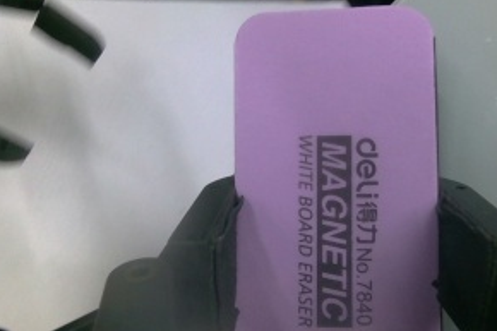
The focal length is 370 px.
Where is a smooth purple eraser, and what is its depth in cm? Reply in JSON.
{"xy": [338, 323], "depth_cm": 8.5}
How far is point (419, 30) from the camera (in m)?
0.085
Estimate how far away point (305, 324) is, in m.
0.086
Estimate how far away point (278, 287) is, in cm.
8.7
